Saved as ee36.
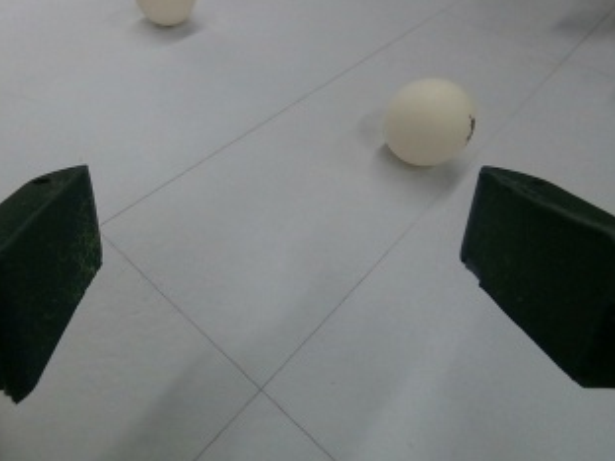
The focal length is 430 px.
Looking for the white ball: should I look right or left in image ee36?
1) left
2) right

2)

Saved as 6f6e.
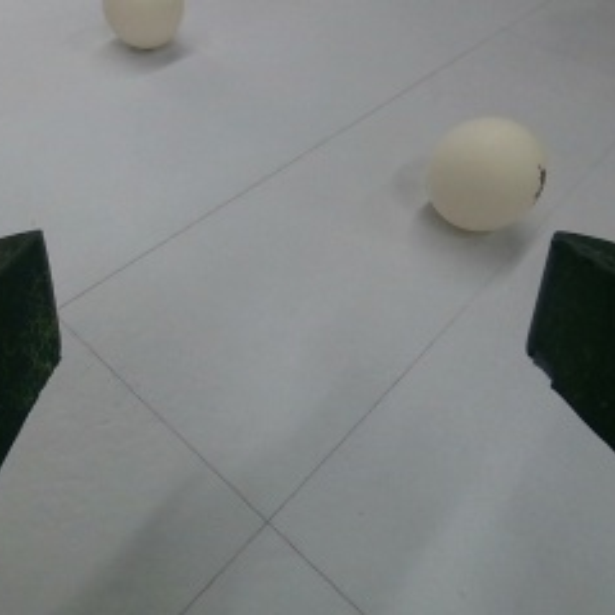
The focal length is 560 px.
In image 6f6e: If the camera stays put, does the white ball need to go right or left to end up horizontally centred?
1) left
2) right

1)

